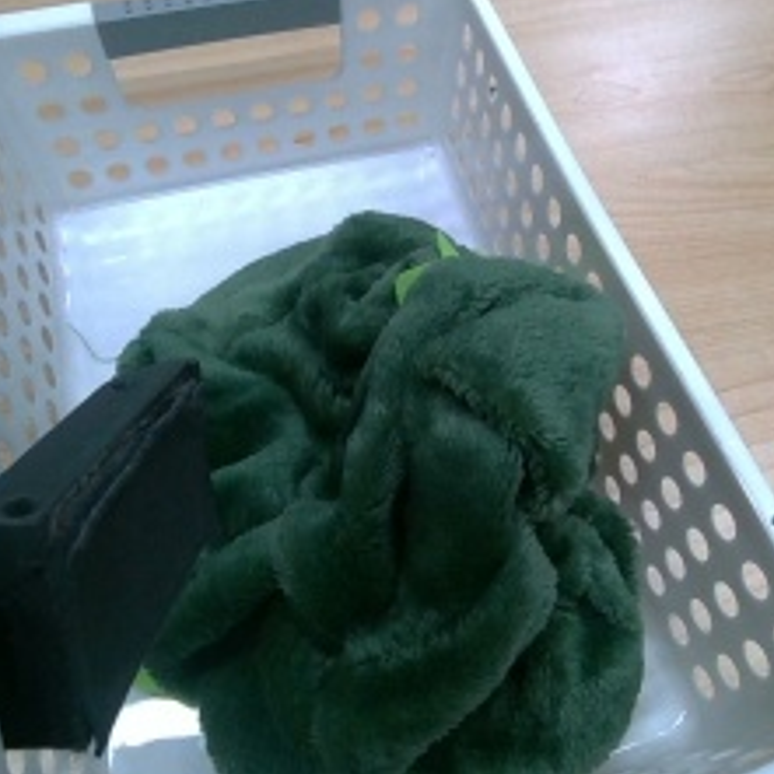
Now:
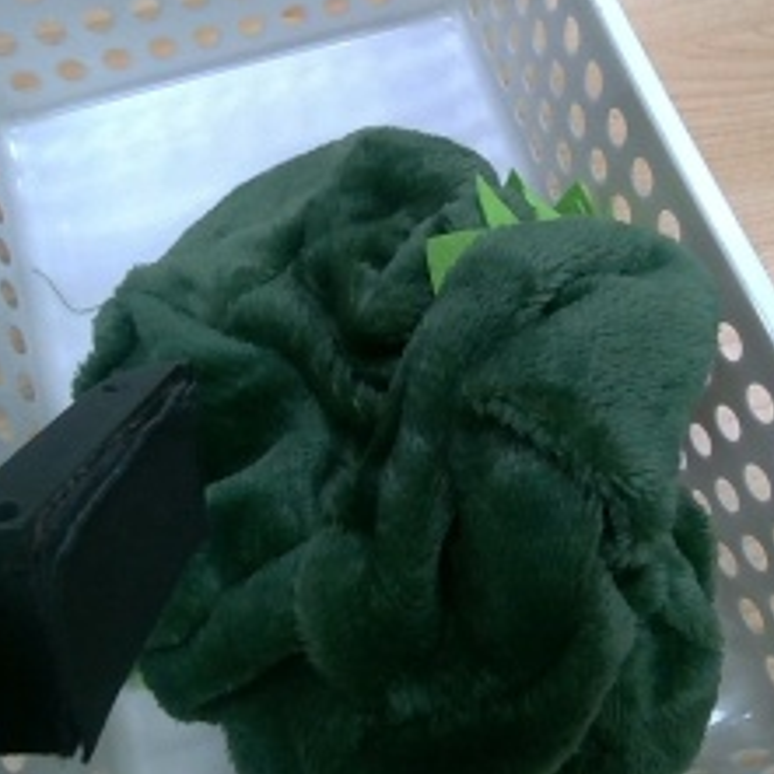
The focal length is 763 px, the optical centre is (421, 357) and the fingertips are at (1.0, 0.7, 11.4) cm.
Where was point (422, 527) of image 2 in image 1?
[379, 474]
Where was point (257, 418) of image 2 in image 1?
[250, 430]
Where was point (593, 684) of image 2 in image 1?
[516, 612]
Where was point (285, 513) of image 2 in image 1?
[269, 492]
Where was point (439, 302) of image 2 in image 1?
[401, 309]
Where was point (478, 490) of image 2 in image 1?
[424, 440]
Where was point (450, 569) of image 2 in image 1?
[401, 523]
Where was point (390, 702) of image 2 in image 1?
[346, 648]
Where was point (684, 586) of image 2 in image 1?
[605, 570]
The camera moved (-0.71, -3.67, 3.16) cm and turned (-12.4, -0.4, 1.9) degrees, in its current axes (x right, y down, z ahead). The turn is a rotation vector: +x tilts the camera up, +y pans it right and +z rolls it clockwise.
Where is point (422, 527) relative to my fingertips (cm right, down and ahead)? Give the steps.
Match in image 1: (379, 474)
Lens distortion: small
Without the rotation = (379, 474) rotated by (12.4, 0.4, -1.9) degrees = (386, 309)
Disparity in y = 309 - 527 = -218 px
Pixels from centre = 309 - 357 = -48 px
Depth = (focal length * move down - pixels from centre * move ahead) / disparity = (763 * (-3.67) - (-48) * 3.16) / (-218) = (-2800.21 - (-151.68)) / (-218) = -2648.53 / (-218) = 12.1 cm
Right of the camera = (x - centre x) * depth / focal length = (422 - 421) * 12.1 / 763 = 0.0 cm
Down from the camera = (y - centre y) * depth / focal length = (527 - 357) * 12.1 / 763 = 2.7 cm
Offset = (right, down, depth) - fingertips = (0.0, 2.7, 12.1) - (1.0, 0.7, 11.4) = (-1.0, 2.0, 0.7) cm
Between the fingers? no
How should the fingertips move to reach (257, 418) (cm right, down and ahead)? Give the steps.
Match in image 1: (250, 430)
Lens distortion: small
Without the rotation = (250, 430) rotated by (12.4, 0.4, -1.9) degrees = (255, 270)
Disparity in y = 270 - 418 = -148 px
Pixels from centre = 270 - 357 = -87 px
Depth = (focal length * move down - pixels from centre * move ahead) / disparity = (763 * (-3.67) - (-87) * 3.16) / (-148) = (-2800.21 - (-274.92)) / (-148) = -2525.29 / (-148) = 17.1 cm
Right of the camera = (x - centre x) * depth / focal length = (257 - 421) * 17.1 / 763 = -3.7 cm
Down from the camera = (y - centre y) * depth / focal length = (418 - 357) * 17.1 / 763 = 1.4 cm
Offset = (right, down, depth) - fingertips = (-3.7, 1.4, 17.1) - (1.0, 0.7, 11.4) = (-4.7, 0.7, 5.7) cm
Between the fingers? no
